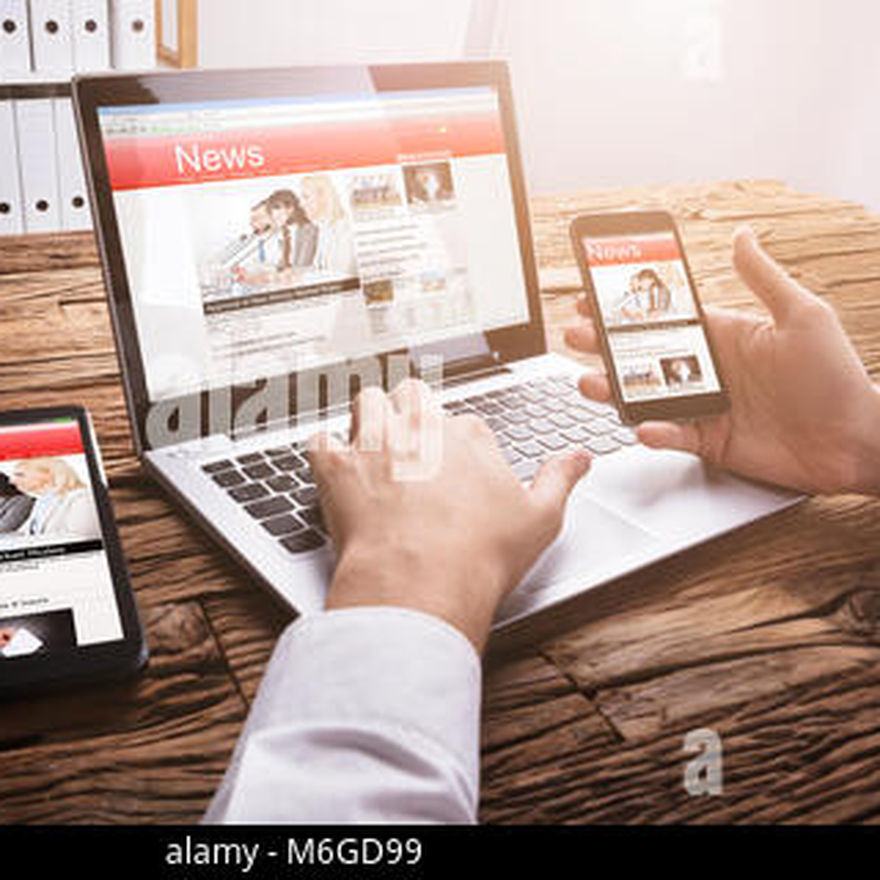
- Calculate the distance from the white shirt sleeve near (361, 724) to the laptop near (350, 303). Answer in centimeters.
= 31.7
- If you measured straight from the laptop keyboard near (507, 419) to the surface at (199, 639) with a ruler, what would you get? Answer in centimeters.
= 25.5
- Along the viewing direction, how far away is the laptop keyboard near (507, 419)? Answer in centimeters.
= 68.0
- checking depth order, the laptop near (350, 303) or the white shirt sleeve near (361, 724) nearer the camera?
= white shirt sleeve
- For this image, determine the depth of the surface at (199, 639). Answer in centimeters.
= 52.3
